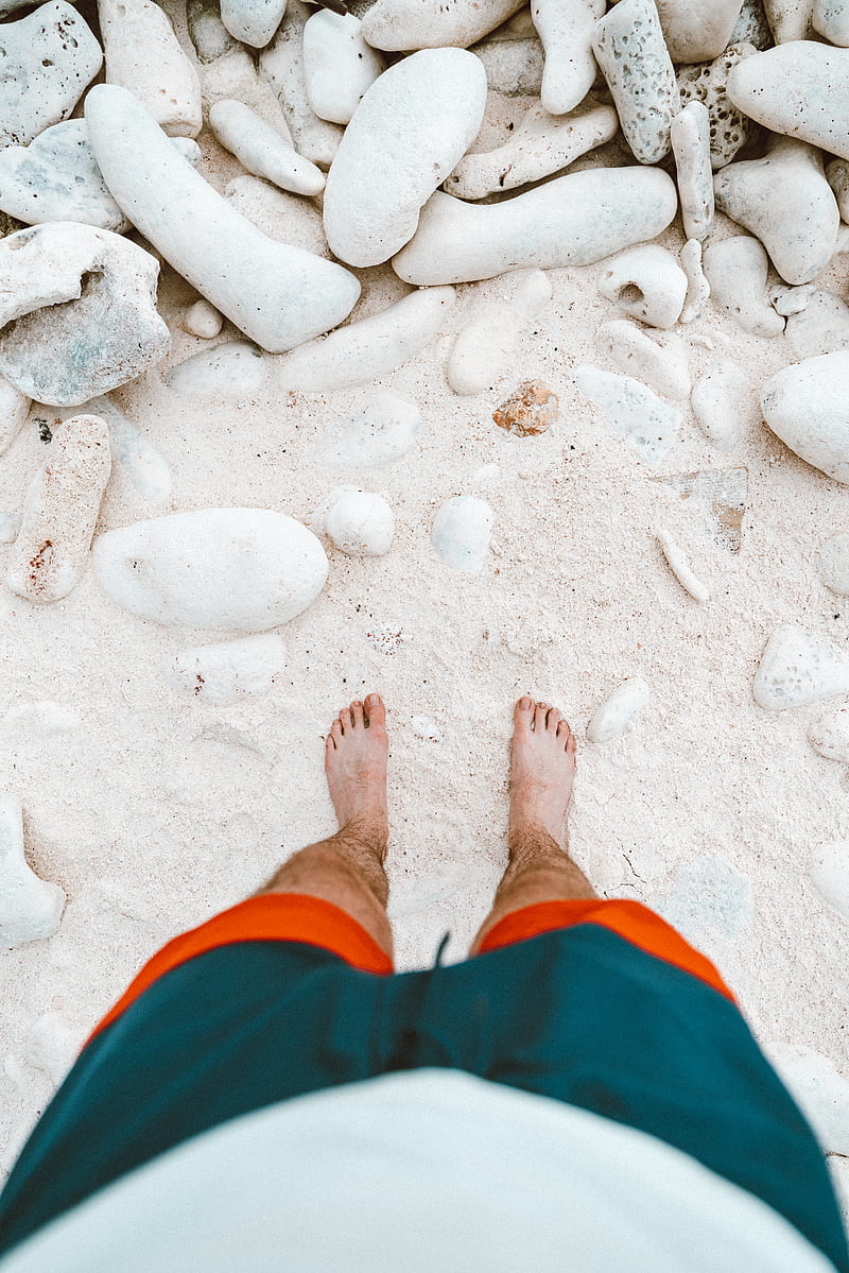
the elongated white rock at 537,225 length:
0.45 metres
object width the elongated white rock at 537,225:
0.12 metres
the small white stone at 462,532 physical width:
0.09 metres
the small white stone at 462,532 z-depth:
1.65 metres
range to the elongated white rock at 537,225:
1.69 metres
